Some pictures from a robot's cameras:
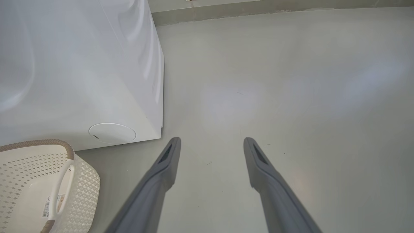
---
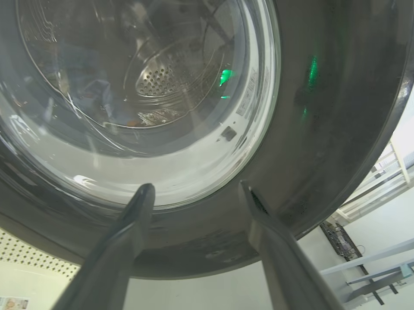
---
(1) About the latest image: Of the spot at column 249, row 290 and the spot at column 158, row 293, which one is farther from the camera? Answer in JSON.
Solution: {"estimate": "spot at column 249, row 290"}
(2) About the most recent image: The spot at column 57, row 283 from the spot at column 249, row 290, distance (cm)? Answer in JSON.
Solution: {"estimate_cm": 65.7}
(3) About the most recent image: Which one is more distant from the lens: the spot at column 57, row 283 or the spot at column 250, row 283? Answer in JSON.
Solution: {"estimate": "spot at column 250, row 283"}
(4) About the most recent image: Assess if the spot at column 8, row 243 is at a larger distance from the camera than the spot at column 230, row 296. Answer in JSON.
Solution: {"estimate": false}
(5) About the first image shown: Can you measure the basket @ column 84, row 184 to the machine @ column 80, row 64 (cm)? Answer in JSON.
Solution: {"estimate_cm": 25.2}
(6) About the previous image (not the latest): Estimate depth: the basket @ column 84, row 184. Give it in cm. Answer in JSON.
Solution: {"estimate_cm": 32.7}
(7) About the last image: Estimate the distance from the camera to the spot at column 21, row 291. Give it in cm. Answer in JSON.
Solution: {"estimate_cm": 36.8}
